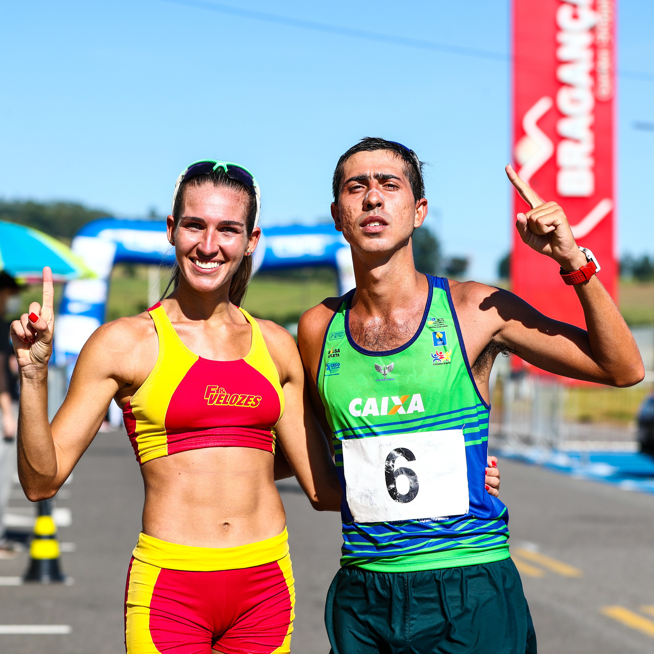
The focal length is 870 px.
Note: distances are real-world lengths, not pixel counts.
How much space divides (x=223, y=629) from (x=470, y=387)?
3.59ft

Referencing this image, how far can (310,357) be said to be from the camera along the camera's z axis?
302 cm

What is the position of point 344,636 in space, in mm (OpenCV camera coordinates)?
(57, 993, 2791)

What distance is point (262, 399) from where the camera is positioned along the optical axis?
279 cm

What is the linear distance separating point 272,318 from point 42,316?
15.4 meters

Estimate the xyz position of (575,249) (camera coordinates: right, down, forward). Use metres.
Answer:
(0.75, -0.23, 2.61)

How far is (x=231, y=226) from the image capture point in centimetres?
288

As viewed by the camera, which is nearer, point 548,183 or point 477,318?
point 477,318

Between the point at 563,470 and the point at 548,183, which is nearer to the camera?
the point at 563,470

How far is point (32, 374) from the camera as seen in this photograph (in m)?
2.42

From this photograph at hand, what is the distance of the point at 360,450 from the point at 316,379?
301 mm

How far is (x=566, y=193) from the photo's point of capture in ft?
73.2

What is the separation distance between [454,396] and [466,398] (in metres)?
0.04

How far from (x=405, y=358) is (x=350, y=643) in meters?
0.93

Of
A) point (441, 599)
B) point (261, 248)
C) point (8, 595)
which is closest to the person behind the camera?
point (441, 599)

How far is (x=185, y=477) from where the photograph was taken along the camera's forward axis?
2695 millimetres

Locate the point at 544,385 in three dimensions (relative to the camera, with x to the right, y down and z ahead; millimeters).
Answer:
(4571, 1228, 18297)

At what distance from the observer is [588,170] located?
22219 millimetres

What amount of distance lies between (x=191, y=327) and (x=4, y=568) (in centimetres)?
561

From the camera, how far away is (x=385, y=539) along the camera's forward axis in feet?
9.04

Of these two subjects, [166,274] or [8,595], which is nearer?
[166,274]

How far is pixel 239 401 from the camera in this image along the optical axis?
2.74 meters

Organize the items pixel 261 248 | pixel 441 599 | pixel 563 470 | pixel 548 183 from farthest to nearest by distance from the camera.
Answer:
pixel 548 183 > pixel 563 470 > pixel 261 248 > pixel 441 599
